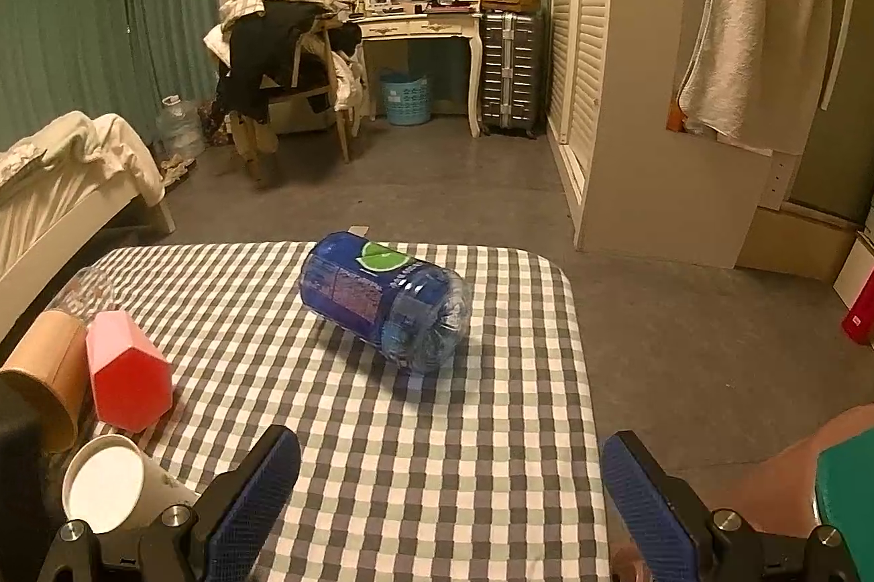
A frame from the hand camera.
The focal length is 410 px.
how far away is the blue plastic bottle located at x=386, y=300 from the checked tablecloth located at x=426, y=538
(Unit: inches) Approximately 5.4in.
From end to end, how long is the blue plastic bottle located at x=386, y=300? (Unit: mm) Around 124mm long.
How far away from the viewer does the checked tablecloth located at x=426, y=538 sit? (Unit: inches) 7.7in from the camera.
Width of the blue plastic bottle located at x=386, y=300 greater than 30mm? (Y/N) Y
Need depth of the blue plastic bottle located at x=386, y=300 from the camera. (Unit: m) About 0.244m from the camera.
